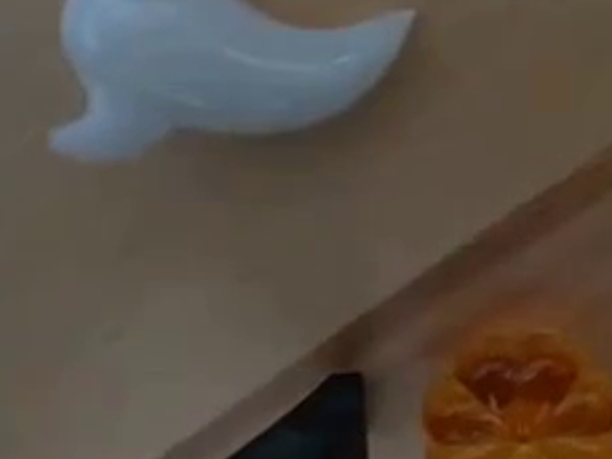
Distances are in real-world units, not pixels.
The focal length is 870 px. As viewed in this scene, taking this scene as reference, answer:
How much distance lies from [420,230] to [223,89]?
0.026 m

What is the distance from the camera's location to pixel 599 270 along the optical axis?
96 millimetres

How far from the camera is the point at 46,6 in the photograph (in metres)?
0.091

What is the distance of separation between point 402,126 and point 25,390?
0.057 metres

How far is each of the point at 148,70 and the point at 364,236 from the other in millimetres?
29

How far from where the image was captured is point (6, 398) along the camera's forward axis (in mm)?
112

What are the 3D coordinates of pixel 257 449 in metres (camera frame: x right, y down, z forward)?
(-0.004, 0.020, 0.080)

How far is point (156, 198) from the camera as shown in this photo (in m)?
0.098

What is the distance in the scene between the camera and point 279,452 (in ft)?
0.259

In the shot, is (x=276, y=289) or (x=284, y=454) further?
(x=276, y=289)

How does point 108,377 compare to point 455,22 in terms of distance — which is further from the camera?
point 108,377

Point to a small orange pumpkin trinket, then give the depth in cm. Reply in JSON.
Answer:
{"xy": [519, 425], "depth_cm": 9.6}

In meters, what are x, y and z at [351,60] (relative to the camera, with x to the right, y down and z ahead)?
(0.005, -0.017, 0.088)

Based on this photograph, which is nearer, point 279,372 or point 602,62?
point 602,62

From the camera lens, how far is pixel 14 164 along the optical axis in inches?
3.88

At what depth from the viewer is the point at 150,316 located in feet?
0.345

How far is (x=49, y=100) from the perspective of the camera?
9.5cm

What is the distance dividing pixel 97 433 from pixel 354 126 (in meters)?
0.052
